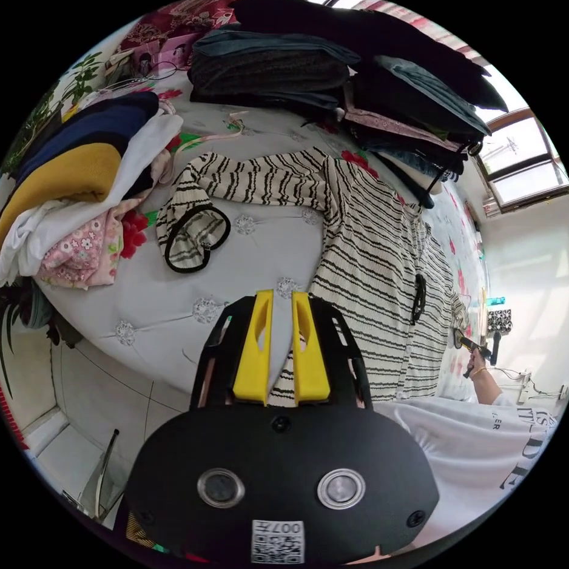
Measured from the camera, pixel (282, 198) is 28.4 centimetres away.
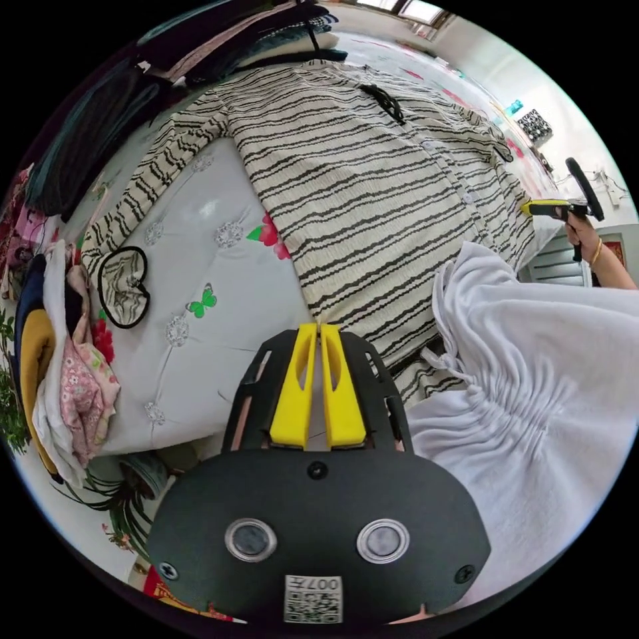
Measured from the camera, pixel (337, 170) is 19.6 centimetres away.
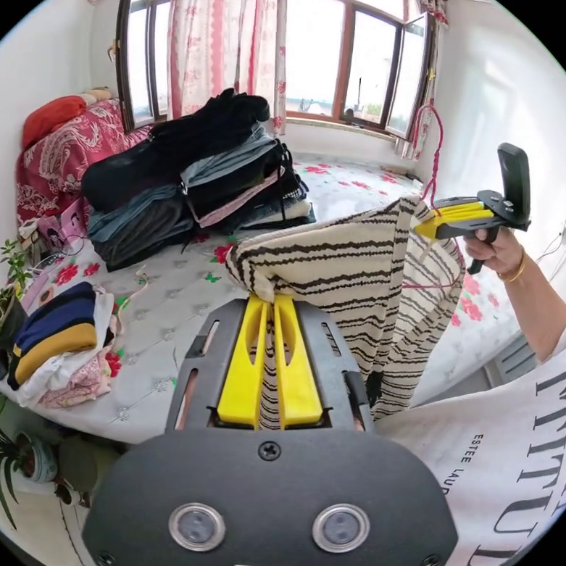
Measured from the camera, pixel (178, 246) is 77.4 centimetres away.
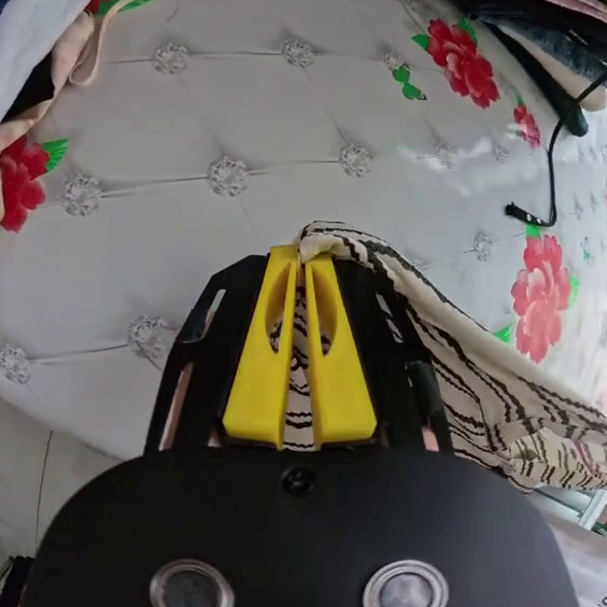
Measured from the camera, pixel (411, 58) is 28.0 centimetres away.
